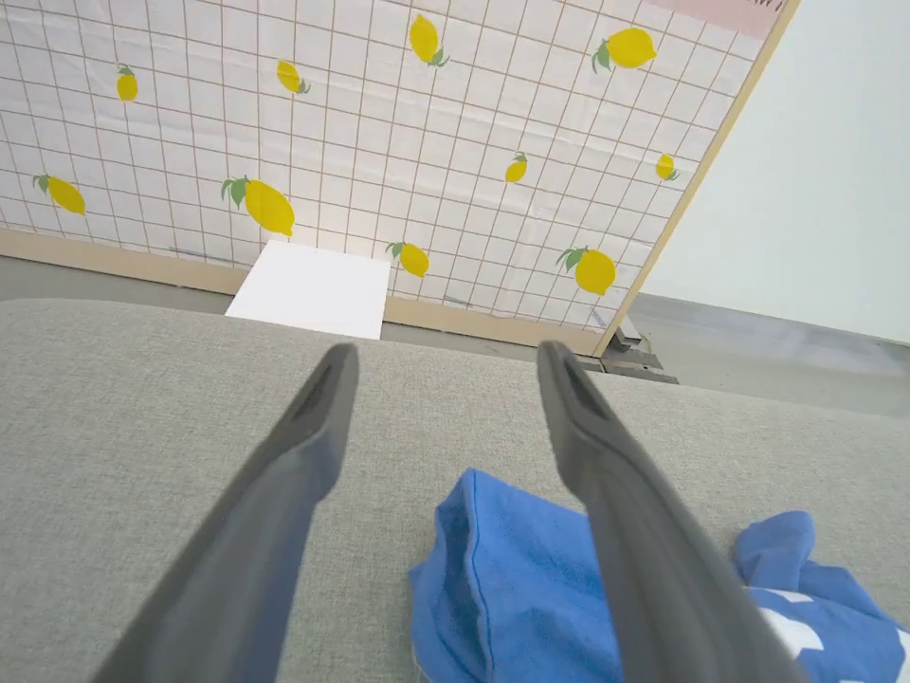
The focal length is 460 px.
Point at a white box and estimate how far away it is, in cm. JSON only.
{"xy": [313, 290], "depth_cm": 73.0}
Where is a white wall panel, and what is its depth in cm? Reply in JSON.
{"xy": [887, 153], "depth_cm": 92.1}
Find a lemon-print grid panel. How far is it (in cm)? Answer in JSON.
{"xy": [356, 133], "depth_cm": 69.6}
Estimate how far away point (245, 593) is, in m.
0.060
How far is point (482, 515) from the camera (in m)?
0.181
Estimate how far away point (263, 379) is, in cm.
28.7
